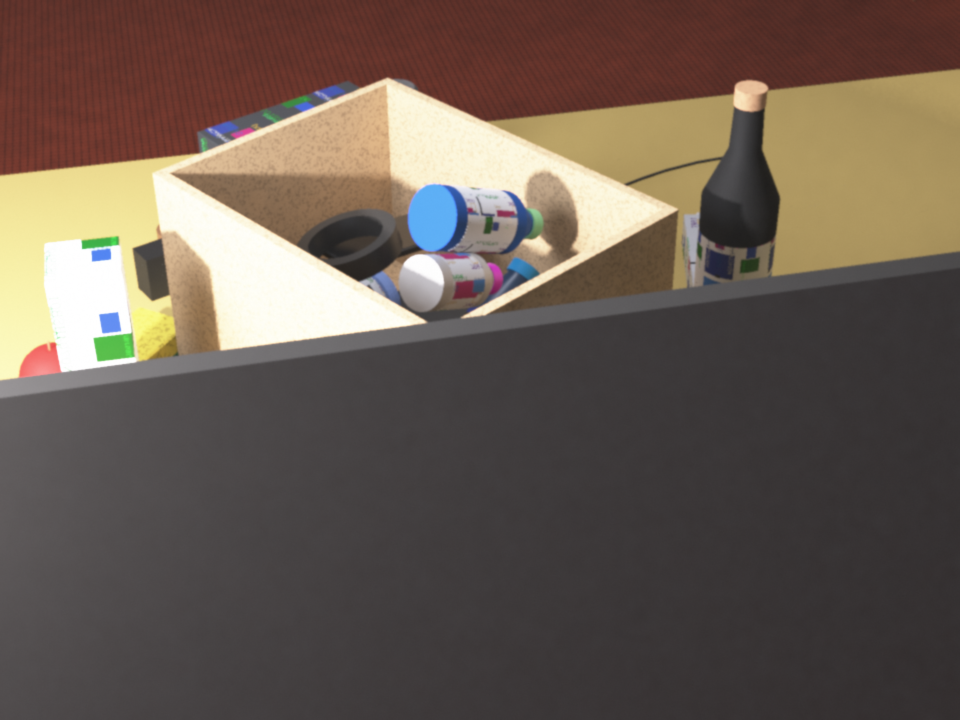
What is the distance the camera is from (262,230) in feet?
4.654

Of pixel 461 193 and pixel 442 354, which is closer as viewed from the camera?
pixel 442 354

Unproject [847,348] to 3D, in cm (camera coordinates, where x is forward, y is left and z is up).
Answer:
(109.2, -25.4, 0.8)

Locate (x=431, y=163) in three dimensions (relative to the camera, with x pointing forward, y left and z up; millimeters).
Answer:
(1668, 51, 207)

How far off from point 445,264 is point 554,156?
0.627 feet

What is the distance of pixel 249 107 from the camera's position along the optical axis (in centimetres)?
403.3

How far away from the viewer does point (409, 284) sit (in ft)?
4.679

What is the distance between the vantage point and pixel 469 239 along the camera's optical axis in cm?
143.4

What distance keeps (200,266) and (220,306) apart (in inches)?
1.68

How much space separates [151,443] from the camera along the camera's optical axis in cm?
100.3

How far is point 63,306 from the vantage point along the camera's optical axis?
54.99 inches

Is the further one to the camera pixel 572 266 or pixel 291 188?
pixel 291 188

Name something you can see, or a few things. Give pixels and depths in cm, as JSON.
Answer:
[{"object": "bottle", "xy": [448, 281], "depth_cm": 140.9}]

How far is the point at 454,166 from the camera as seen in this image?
5.385 feet

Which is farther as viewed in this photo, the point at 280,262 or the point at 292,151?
the point at 292,151

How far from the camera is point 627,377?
1.062 meters

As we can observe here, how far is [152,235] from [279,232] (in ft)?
0.875

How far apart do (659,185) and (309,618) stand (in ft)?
3.187
